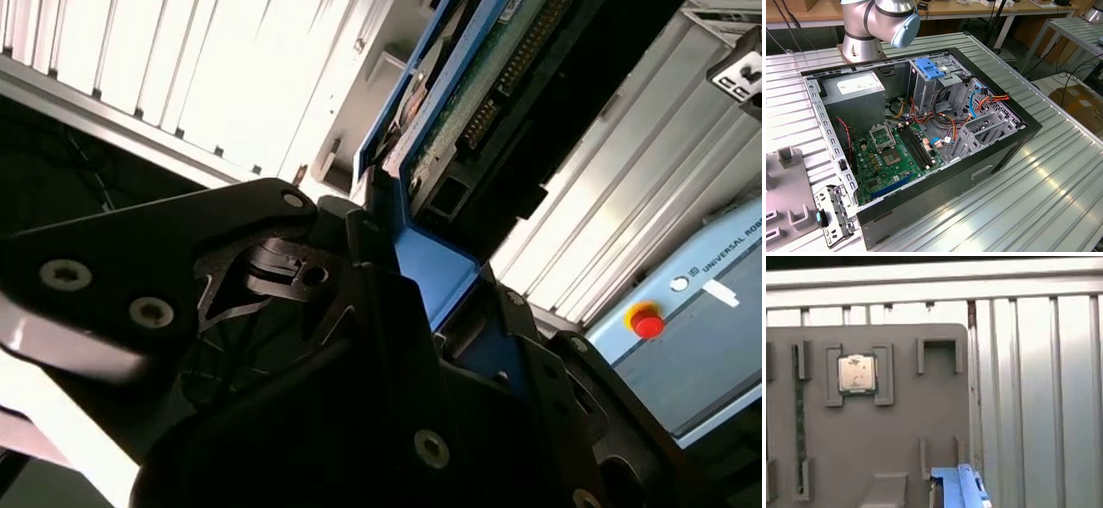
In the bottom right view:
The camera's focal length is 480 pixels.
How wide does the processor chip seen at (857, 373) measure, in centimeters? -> Around 3.4 cm
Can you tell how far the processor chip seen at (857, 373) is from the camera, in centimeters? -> Around 43.3 cm
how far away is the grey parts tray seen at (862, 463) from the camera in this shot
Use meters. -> Around 0.449 m
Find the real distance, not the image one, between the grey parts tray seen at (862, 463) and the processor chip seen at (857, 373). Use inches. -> Around 3.4 in
